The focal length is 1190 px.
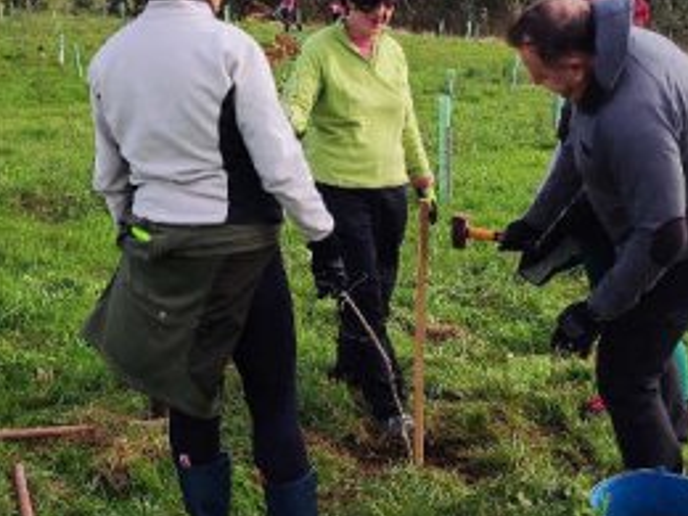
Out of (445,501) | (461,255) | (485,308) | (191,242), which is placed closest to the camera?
(191,242)

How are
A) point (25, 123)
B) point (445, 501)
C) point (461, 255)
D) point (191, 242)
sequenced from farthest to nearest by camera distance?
point (25, 123) → point (461, 255) → point (445, 501) → point (191, 242)

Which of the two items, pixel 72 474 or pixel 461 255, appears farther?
pixel 461 255

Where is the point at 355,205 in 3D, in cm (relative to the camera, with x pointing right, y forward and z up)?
(5, 523, 23)

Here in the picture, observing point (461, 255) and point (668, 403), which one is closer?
point (668, 403)

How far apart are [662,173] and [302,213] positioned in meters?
1.09

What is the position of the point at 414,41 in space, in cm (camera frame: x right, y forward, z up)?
(183, 3110, 569)

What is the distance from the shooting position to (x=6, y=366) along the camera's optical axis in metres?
6.02

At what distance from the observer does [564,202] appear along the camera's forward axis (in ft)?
15.0

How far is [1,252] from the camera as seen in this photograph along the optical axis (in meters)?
8.40

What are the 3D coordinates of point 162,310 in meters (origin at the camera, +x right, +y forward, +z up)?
(-0.55, 3.61, -0.16)

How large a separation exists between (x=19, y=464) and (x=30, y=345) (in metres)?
1.99

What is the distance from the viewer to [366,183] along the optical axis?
5.18 meters

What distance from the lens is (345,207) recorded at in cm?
521

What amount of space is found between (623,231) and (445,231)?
549 cm

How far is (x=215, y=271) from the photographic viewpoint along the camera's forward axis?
3568 mm

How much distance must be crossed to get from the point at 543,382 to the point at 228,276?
278 cm

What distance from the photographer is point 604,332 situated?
13.7 ft

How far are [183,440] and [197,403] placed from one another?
0.72ft

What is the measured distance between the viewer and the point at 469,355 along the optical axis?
6.48 meters

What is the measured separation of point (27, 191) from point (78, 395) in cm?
514

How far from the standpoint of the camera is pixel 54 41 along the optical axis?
85.1 feet

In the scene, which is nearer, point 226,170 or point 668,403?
point 226,170
